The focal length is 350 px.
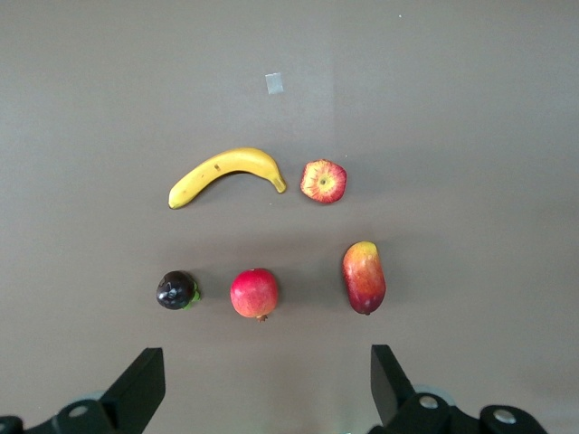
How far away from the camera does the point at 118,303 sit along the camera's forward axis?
62.1 centimetres

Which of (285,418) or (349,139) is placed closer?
(349,139)

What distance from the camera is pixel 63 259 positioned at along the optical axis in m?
0.605

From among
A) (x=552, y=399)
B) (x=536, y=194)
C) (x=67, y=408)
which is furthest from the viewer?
(x=552, y=399)

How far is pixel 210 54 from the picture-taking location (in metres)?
0.539

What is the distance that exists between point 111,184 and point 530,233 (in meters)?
0.709

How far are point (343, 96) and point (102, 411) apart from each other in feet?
1.743

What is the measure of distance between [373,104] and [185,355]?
1.795ft

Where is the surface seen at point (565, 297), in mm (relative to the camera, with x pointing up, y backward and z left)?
(-134, -611, -481)

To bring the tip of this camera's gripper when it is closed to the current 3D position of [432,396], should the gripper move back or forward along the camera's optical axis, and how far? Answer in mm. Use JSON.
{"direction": "back", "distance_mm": 55}

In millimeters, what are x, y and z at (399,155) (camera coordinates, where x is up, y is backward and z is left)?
(107, -567, -173)

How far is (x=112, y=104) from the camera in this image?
554mm

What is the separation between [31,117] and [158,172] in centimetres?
21.9

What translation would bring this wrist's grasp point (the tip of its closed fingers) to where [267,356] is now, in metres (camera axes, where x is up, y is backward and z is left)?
(-0.186, -0.475, 0.035)

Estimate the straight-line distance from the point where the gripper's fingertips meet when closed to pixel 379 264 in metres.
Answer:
0.424

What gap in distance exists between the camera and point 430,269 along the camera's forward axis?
1.979ft

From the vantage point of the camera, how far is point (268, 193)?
0.580 m

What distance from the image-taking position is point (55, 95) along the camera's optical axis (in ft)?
1.811

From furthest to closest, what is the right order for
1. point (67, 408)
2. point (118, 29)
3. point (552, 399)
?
point (552, 399)
point (118, 29)
point (67, 408)

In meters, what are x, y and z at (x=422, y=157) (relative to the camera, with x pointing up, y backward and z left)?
(0.102, -0.567, -0.210)

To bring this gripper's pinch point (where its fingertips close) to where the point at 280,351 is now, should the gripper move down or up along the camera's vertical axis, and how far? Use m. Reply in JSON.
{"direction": "down", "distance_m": 0.175}

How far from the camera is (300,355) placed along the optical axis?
2.094ft

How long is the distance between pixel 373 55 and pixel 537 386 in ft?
2.173

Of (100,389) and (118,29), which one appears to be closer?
(118,29)

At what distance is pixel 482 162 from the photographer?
1.860ft

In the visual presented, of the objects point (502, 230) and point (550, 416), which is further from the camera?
point (550, 416)

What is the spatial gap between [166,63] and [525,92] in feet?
1.847
